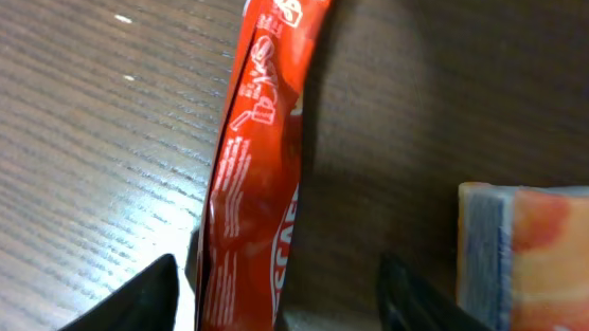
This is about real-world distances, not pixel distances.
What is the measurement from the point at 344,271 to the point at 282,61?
0.200 ft

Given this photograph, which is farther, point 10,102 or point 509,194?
point 10,102

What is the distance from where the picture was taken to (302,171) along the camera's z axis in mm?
100

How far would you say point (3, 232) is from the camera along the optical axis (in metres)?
0.104

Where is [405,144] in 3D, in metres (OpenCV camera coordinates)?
(0.031, -0.006, 0.098)

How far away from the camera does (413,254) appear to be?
99mm

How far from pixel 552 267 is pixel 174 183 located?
0.093m

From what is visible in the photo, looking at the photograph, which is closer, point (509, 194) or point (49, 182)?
point (509, 194)

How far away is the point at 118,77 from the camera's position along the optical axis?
10.1 centimetres

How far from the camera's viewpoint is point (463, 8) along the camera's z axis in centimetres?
9.6

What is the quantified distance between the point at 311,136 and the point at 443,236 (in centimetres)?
4.6

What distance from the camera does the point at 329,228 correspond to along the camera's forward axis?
10.0 cm

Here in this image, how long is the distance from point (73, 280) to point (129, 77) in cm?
6.6

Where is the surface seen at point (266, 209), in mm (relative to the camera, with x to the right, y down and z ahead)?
(-7, 11, 83)

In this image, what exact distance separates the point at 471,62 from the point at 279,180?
6.3 cm

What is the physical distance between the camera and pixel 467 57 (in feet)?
0.316

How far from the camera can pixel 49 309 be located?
0.343ft

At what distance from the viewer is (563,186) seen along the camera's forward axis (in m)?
0.097

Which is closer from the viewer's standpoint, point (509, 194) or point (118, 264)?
point (509, 194)

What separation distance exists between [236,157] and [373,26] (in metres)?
0.054

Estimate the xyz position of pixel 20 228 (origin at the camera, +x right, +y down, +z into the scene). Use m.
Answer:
(-0.087, 0.020, 0.104)
